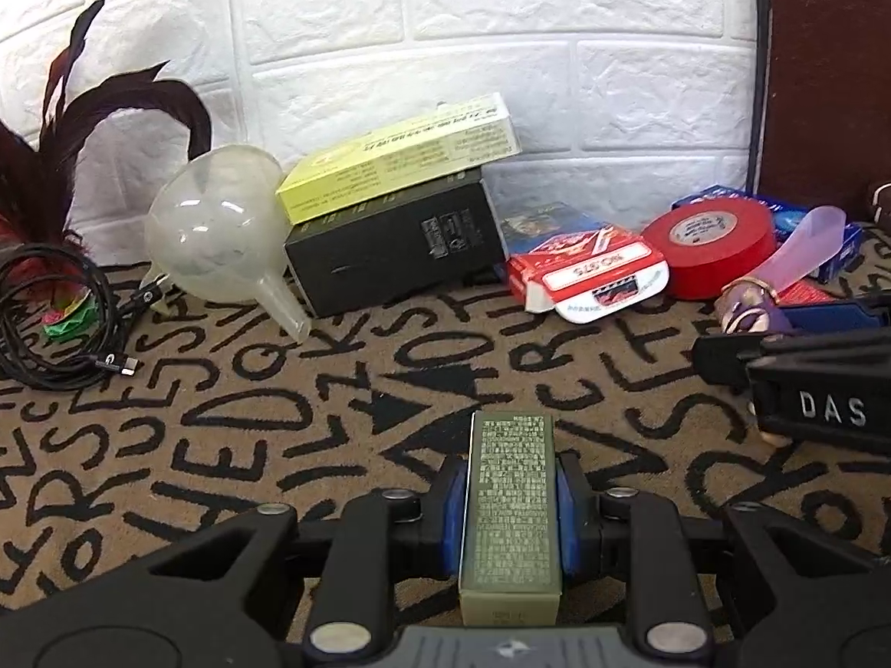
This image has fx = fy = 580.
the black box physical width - 4.3 cm
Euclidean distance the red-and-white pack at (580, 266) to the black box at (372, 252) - 8.7 cm
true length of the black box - 8.9 cm
